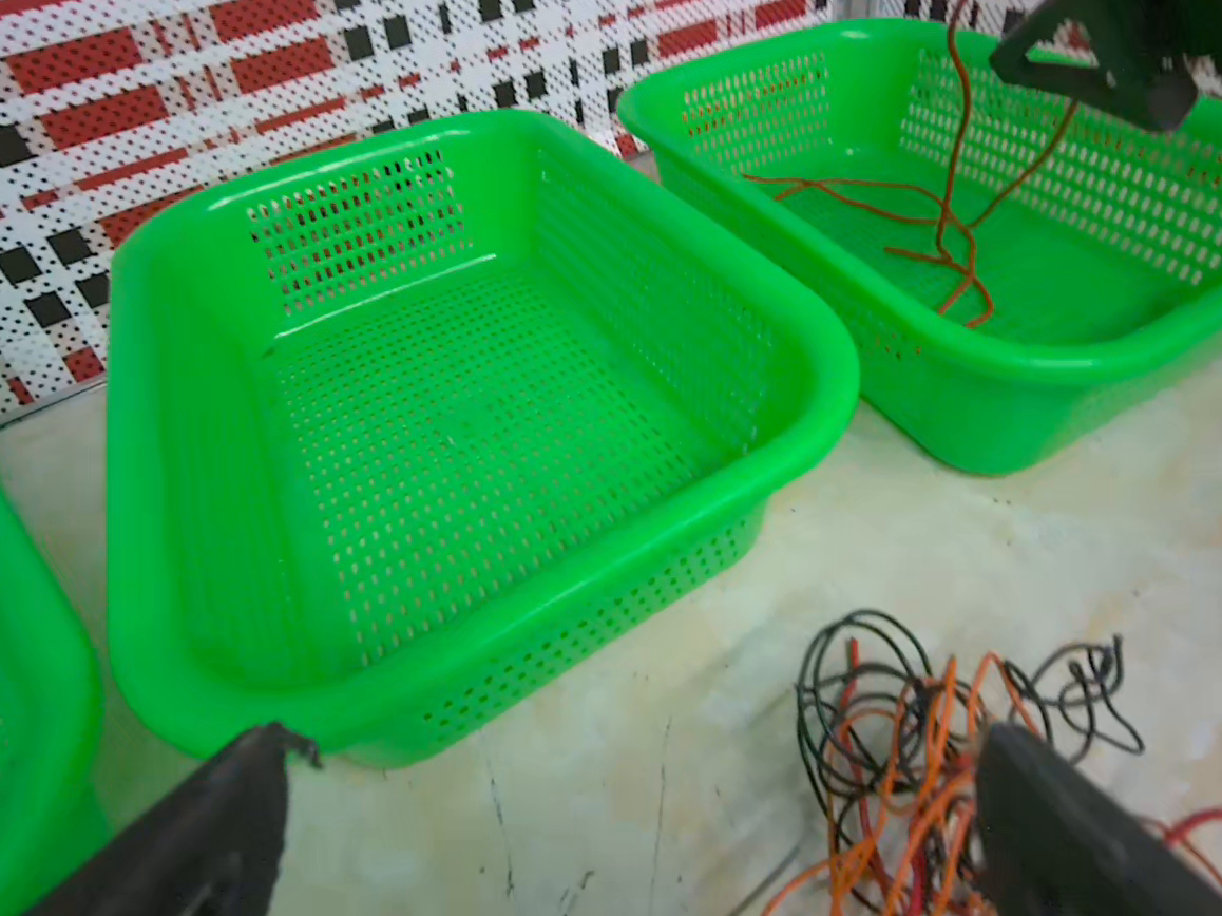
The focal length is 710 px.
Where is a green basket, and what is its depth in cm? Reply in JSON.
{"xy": [472, 393], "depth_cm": 41.8}
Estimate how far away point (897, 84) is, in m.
0.56
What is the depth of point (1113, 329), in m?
0.40
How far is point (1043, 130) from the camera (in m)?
0.47
